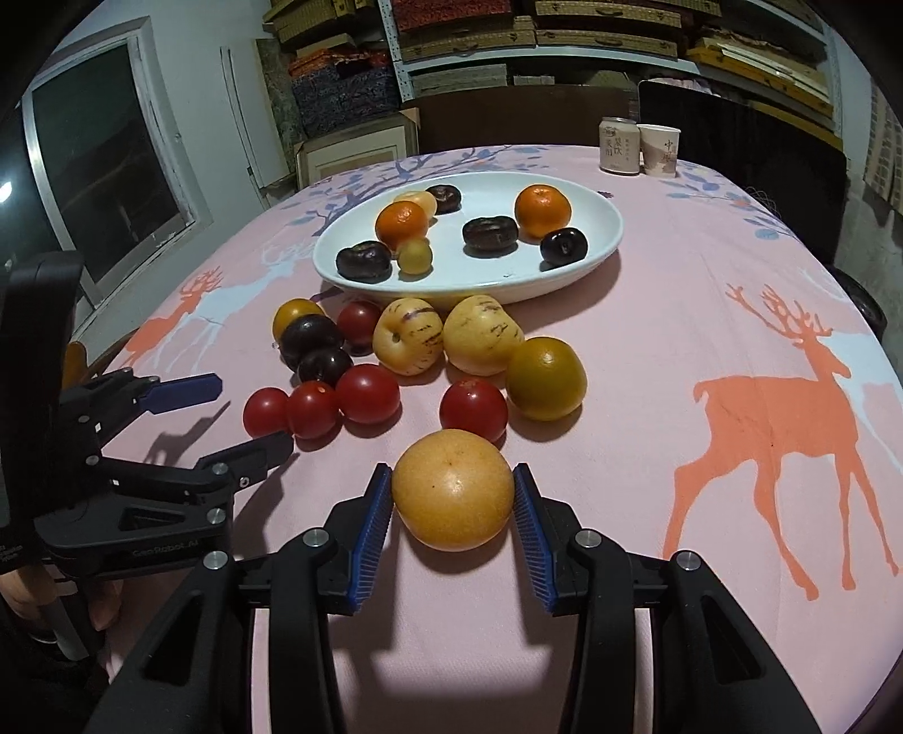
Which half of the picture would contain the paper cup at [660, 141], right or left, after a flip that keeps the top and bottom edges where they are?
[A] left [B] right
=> A
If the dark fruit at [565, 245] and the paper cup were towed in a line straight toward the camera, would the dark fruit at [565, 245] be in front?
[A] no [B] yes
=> B
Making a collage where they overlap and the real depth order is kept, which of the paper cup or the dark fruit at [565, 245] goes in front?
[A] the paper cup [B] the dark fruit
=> B
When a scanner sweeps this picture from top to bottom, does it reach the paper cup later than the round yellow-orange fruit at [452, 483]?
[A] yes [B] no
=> B
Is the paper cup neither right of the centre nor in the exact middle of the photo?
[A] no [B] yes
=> A
